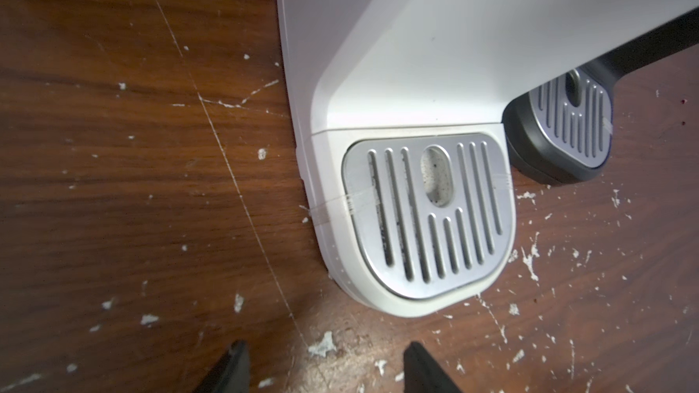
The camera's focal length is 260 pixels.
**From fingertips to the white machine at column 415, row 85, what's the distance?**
0.099 m

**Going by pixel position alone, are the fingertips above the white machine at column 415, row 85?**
no

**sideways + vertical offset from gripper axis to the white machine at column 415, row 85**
right by 0.037 m / up by 0.076 m

